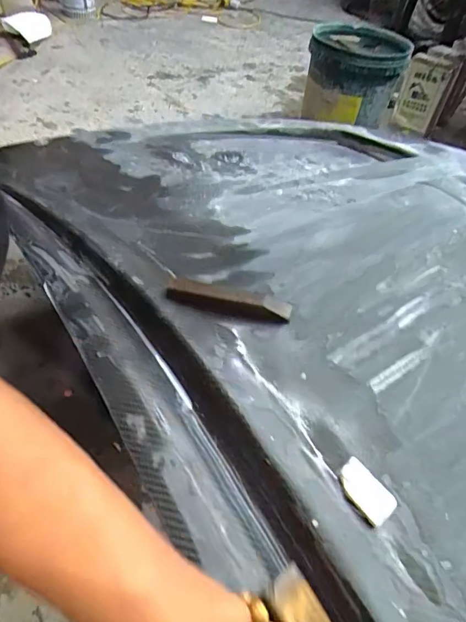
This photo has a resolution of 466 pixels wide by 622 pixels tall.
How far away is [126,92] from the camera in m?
1.76

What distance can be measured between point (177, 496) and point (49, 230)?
39.0 cm

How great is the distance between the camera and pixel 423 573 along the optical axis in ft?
0.98

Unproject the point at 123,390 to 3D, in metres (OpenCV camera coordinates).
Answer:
(-0.107, 0.077, 0.395)

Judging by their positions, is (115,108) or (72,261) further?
(115,108)

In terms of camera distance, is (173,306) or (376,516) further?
(173,306)

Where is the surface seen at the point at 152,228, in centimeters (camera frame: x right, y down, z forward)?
(-10.8, -11.2, 55.1)

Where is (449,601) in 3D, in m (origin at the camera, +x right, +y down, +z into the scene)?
(0.154, 0.206, 0.290)

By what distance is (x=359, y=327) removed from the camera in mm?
424

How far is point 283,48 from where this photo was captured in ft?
7.05

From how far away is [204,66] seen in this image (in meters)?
1.85

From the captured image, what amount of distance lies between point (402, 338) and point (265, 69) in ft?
6.73

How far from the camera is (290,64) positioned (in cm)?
217.5

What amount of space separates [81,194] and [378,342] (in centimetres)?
46.0

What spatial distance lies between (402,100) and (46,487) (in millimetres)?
1793

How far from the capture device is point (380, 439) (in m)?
0.36

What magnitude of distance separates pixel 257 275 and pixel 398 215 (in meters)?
0.20

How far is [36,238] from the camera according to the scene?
0.54 metres

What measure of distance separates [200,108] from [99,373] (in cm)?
152.5

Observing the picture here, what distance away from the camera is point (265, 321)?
1.436ft

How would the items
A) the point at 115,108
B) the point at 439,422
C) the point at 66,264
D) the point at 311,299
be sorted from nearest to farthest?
1. the point at 439,422
2. the point at 311,299
3. the point at 66,264
4. the point at 115,108

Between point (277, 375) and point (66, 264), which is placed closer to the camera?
point (277, 375)

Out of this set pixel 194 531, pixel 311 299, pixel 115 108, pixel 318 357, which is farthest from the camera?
pixel 115 108
